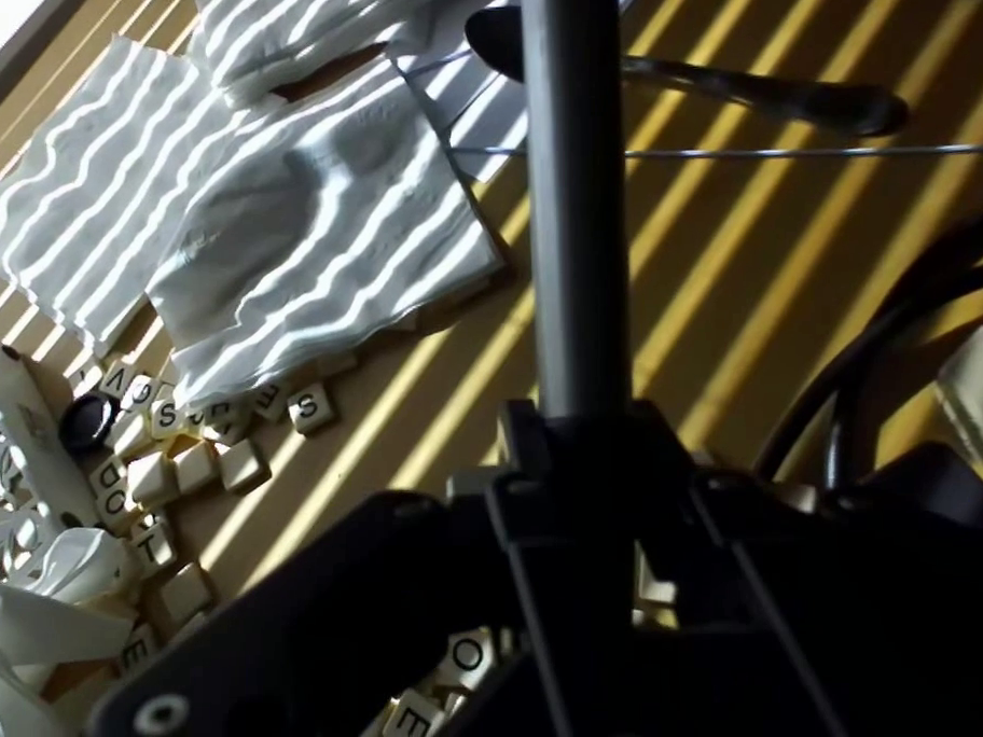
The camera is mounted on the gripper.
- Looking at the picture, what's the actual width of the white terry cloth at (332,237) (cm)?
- 16 centimetres
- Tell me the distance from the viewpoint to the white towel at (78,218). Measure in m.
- 0.46 metres
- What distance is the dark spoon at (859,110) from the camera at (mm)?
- 308 millimetres
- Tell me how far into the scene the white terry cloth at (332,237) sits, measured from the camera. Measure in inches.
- 15 inches
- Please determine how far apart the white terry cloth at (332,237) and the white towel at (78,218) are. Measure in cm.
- 18 centimetres
